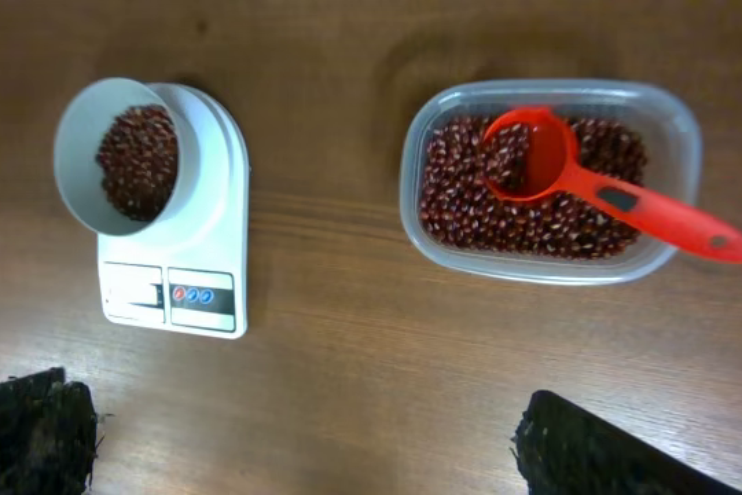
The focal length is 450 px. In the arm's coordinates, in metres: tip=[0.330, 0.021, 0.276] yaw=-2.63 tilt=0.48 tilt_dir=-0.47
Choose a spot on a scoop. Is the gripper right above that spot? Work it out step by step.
Scoop: pixel (667, 219)
Going straight down, the gripper lands at: (411, 279)
Error right in the picture ≈ 0.139 m
Error up in the picture ≈ 0.046 m
Picture right, in the arm's axes = (cos(yaw), sin(yaw)) = (cos(-2.63), sin(-2.63)) = (-0.872, -0.490)
Picture up, in the arm's axes = (-sin(yaw), cos(yaw)) = (0.490, -0.872)
Move = error right × picture right + error up × picture up = 0.139 × (-0.872, -0.490) + 0.046 × (0.490, -0.872) = (-0.099, -0.108) m
Target = tip + move = (0.330, 0.021) + (-0.099, -0.108) = (0.231, -0.087) m
Distance to move = √((-0.099)² + (-0.108)²) = 0.147 m
Lined up (within 0.02 m)? 0.147 ≥ 0.02, so no
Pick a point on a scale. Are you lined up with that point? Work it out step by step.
Scale: pixel (172, 268)
Going straight down, the gripper lands at: (411, 279)
Error right in the picture ≈ -0.212 m
Error up in the picture ≈ 0.004 m
Picture right, in the arm's axes = (cos(yaw), sin(yaw)) = (cos(-2.63), sin(-2.63)) = (-0.872, -0.490)
Picture up, in the arm's axes = (-sin(yaw), cos(yaw)) = (0.490, -0.872)
Move = error right × picture right + error up × picture up = -0.212 × (-0.872, -0.490) + 0.004 × (0.490, -0.872) = (0.187, 0.100) m
Target = tip + move = (0.330, 0.021) + (0.187, 0.100) = (0.517, 0.121) m
Distance to move = √(0.187² + 0.100²) = 0.212 m
Lined up (within 0.02 m)? 0.212 ≥ 0.02, so no
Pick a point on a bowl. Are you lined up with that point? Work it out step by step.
Bowl: pixel (102, 102)
Going straight down, the gripper lands at: (411, 279)
Error right in the picture ≈ -0.241 m
Error up in the picture ≈ 0.143 m
Picture right, in the arm's axes = (cos(yaw), sin(yaw)) = (cos(-2.63), sin(-2.63)) = (-0.872, -0.490)
Picture up, in the arm's axes = (-sin(yaw), cos(yaw)) = (0.490, -0.872)
Move = error right × picture right + error up × picture up = -0.241 × (-0.872, -0.490) + 0.143 × (0.490, -0.872) = (0.280, -0.007) m
Target = tip + move = (0.330, 0.021) + (0.280, -0.007) = (0.610, 0.014) m
Distance to move = √(0.280² + (-0.007)²) = 0.280 m
Lined up (within 0.02 m)? 0.280 ≥ 0.02, so no
